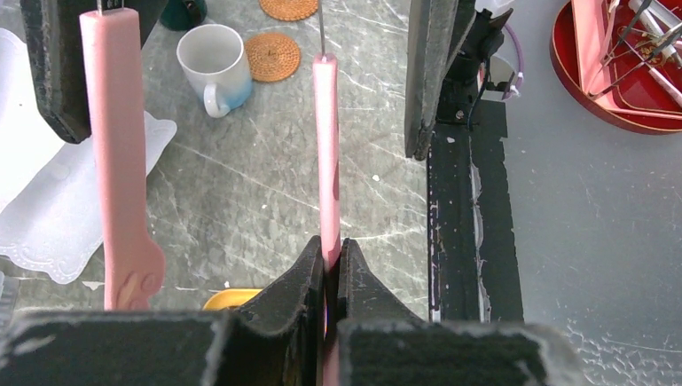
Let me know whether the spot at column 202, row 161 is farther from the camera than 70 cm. no
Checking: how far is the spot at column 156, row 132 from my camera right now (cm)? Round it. 55 cm
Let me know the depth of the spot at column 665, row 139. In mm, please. 588 mm
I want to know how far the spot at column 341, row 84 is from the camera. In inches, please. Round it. 24 in
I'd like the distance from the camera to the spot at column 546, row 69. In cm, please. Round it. 63 cm
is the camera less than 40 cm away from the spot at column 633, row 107 no
